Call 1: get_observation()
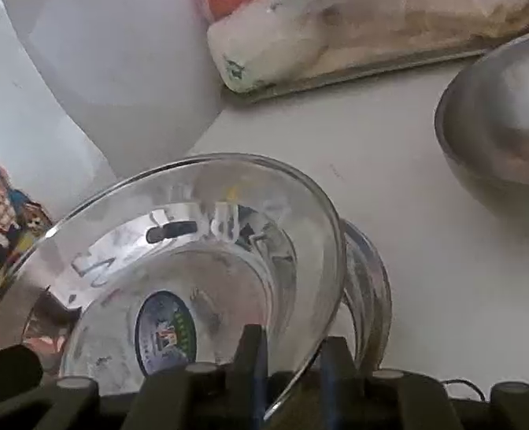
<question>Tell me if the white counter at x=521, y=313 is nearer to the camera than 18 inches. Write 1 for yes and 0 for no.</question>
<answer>1</answer>
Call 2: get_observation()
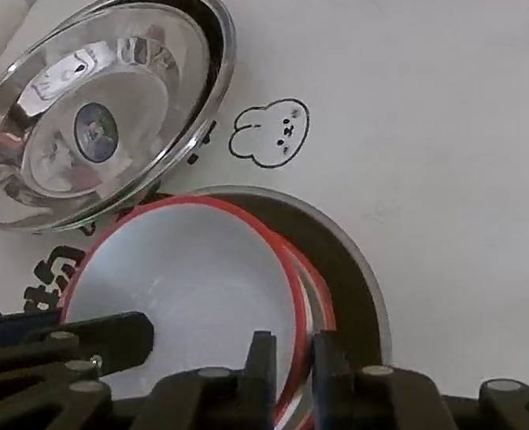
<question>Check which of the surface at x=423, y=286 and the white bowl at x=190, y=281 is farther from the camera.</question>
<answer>The surface at x=423, y=286.</answer>
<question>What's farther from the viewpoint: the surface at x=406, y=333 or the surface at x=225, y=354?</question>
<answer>The surface at x=406, y=333.</answer>
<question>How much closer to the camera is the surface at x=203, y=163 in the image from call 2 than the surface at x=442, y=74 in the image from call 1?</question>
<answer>2.9 inches.</answer>
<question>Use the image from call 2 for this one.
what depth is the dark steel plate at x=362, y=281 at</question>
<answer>6.8 inches.</answer>
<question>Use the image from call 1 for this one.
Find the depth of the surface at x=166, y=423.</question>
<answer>3.1 inches.</answer>
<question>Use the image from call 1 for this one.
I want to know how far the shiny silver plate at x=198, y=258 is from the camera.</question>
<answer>8.8 inches.</answer>
